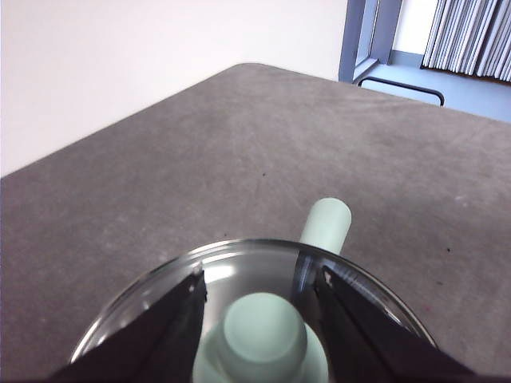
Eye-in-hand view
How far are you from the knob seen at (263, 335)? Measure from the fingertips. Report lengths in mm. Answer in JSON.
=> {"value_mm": 18}
